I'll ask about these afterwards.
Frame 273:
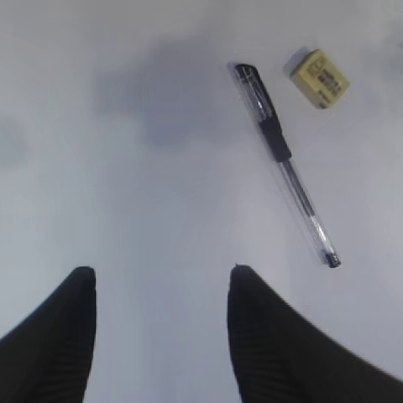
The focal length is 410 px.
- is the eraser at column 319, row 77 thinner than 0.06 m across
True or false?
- True.
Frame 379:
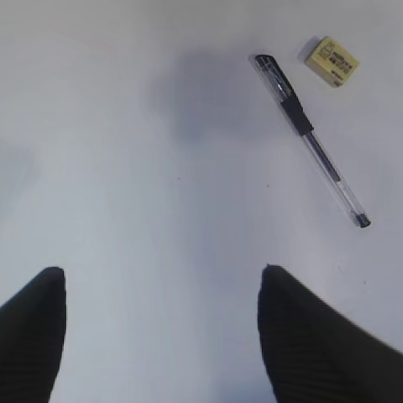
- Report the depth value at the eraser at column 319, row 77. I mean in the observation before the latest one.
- 0.264 m.
